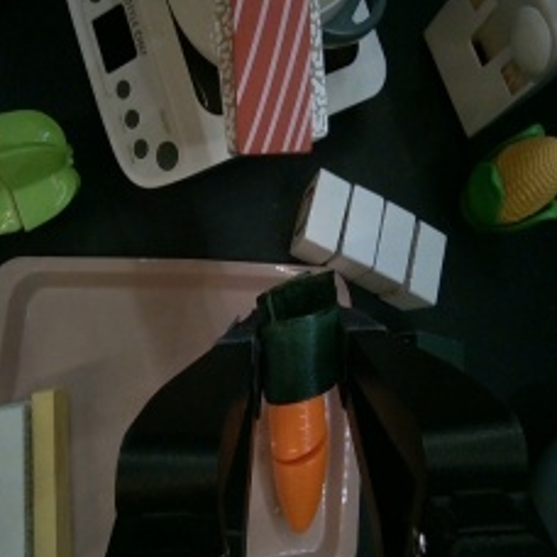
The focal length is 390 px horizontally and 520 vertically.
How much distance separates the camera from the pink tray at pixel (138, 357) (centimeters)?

22.3 cm

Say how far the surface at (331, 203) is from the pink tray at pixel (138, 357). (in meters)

0.132 m

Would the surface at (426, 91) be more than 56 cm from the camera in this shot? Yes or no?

No

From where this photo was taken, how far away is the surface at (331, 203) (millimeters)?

230 mm

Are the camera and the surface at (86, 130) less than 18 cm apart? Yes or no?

No

